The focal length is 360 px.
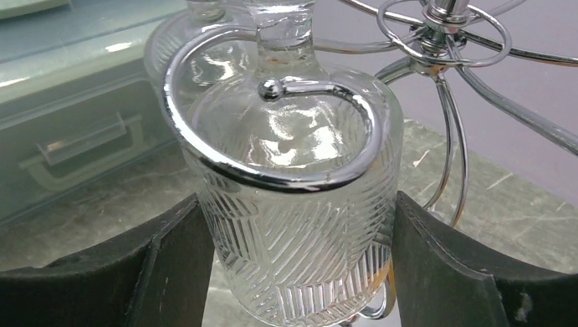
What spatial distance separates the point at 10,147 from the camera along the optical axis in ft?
1.16

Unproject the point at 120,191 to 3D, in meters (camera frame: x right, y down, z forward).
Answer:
(-0.212, 0.034, 0.477)

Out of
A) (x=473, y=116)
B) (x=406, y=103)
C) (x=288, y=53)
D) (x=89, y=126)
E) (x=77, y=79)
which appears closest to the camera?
(x=288, y=53)

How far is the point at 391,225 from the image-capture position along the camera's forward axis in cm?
12.0

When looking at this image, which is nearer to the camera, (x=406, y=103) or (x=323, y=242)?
(x=323, y=242)

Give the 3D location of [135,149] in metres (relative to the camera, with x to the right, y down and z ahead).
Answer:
(-0.188, -0.018, 0.465)

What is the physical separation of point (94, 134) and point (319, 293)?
36.8 centimetres

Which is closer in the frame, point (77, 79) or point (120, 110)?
point (77, 79)

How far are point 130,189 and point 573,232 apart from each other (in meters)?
0.59

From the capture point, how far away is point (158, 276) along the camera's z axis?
89 mm

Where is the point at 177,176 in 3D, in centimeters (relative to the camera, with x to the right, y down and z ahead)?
(-14.7, 1.7, 49.7)

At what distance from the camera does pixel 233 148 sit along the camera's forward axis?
101 mm

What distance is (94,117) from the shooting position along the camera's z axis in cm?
38.9

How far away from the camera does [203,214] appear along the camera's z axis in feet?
0.40

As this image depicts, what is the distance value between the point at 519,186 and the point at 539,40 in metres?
0.21

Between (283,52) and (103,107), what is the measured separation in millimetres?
352

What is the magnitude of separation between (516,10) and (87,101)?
506 mm

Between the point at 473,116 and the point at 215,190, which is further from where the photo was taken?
the point at 473,116

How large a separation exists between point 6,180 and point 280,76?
0.39 metres

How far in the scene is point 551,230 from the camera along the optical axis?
467 mm

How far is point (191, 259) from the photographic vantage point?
0.11 metres

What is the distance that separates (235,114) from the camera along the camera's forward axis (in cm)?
10.0

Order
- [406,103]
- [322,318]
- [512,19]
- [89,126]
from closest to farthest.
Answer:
[322,318]
[89,126]
[512,19]
[406,103]
